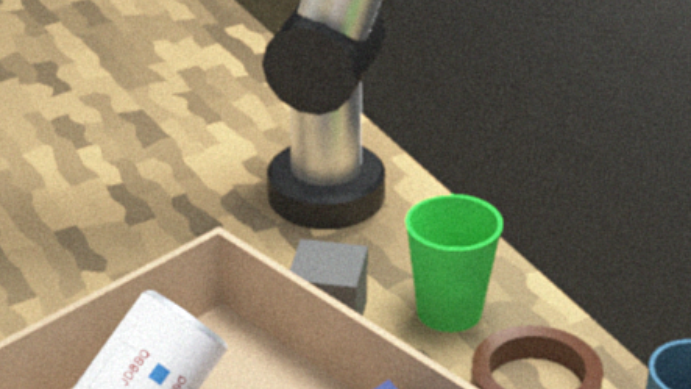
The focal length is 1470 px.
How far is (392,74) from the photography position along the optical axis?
208.4 centimetres

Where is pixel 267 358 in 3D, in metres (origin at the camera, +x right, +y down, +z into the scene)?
(-0.062, 0.131, 1.179)

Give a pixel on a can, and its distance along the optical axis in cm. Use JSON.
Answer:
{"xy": [142, 378], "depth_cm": 103.2}

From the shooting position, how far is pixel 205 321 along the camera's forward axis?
1219mm

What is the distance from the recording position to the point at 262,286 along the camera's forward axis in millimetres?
1182

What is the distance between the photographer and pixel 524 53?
1766mm

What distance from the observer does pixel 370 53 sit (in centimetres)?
127.6

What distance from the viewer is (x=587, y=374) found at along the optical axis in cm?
112.9

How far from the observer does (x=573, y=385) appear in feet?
3.79

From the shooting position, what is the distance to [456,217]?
122.0 centimetres
